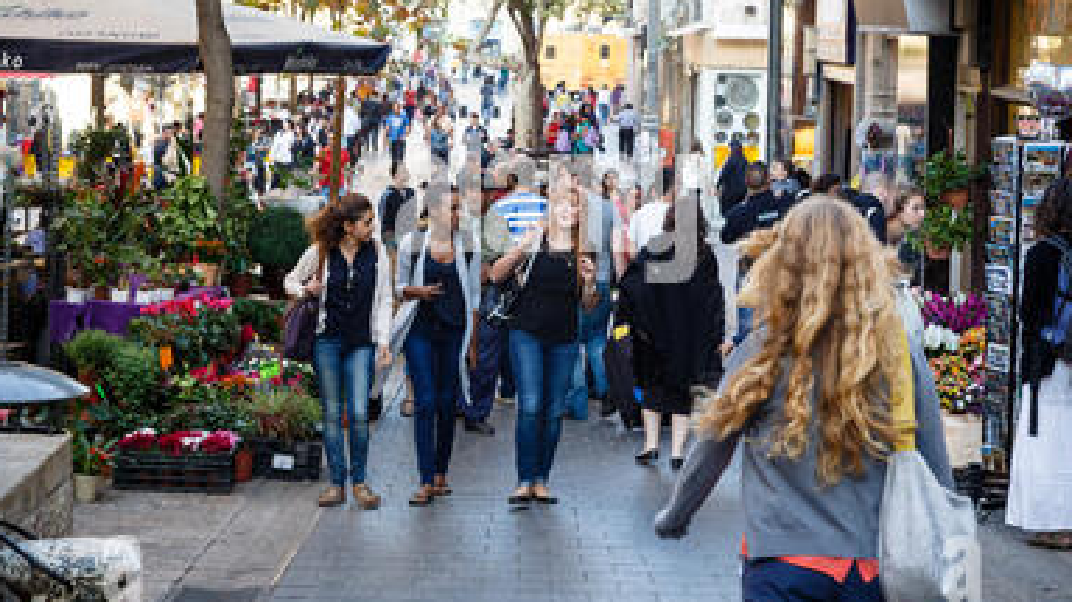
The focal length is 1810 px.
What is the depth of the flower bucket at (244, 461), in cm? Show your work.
Endpoints: (243, 444), (243, 482)
True size ≈ 23.1 cm
Apparent size = 482 − 444 = 38 px
Distance = focal length × true size / apparent size = 1810 × 23.1 / 38 = 1100.3 cm
